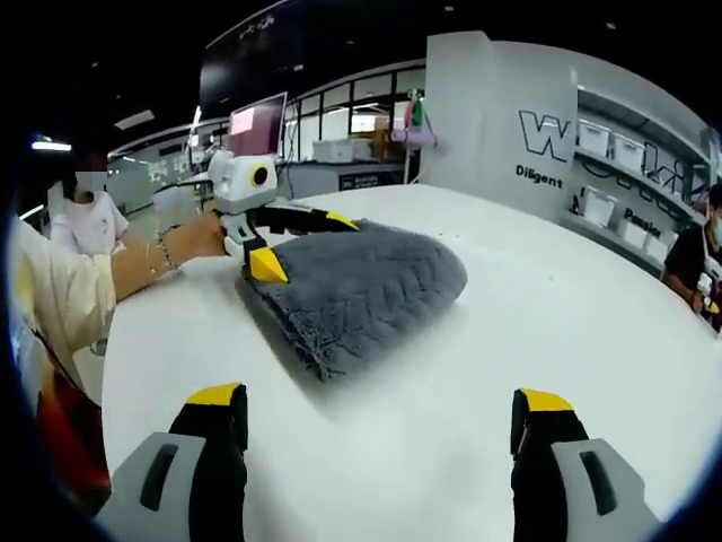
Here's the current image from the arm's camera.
Depth of the folded grey towel seen at (371, 282) from the viewer (mm)? Digits only.
185

How far from the camera would you say the white table seen at (563, 294) is (mm)? Digits only.
289

Pick the farther one: the point at (525, 433) or the point at (500, 308).
point at (500, 308)

Taking the point at (386, 355) as the closer one, how much farther is the point at (465, 235) (mm)? Digits only.
275

camera to the point at (199, 244) distance pls
I need it in mm. Digits only.
265

Distance of the point at (508, 237) from the lens (mm)? Digits only.
493

